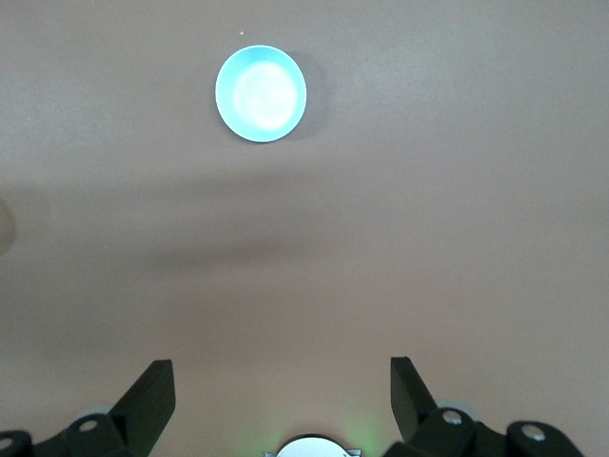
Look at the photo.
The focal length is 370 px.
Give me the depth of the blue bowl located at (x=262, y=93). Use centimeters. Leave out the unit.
51.7

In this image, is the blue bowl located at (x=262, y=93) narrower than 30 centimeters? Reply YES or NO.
YES

